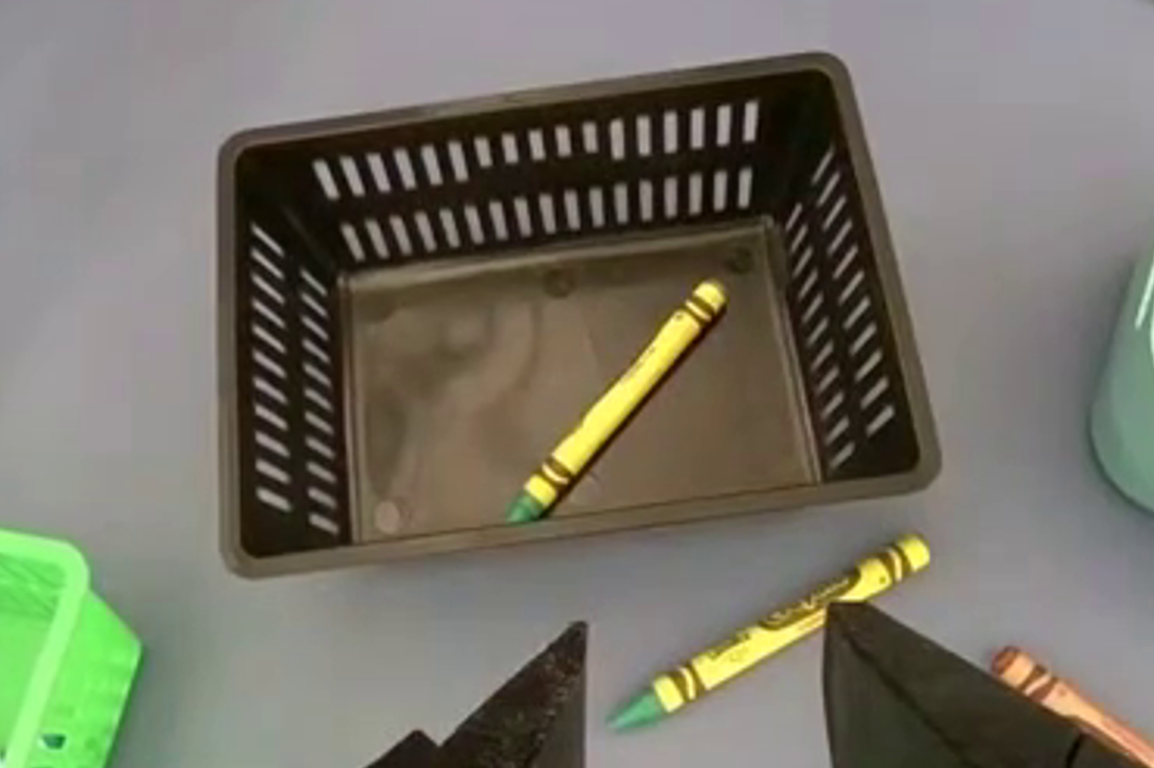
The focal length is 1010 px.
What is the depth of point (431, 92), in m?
0.32
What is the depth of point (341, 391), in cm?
28.1
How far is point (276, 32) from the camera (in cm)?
32.4
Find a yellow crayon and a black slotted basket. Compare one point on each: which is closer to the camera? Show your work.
Yellow crayon: pixel (902, 560), depth ≈ 25.8 cm
Black slotted basket: pixel (472, 245), depth ≈ 28.9 cm
Compare the depths: 25.8 < 28.9
Closer: yellow crayon
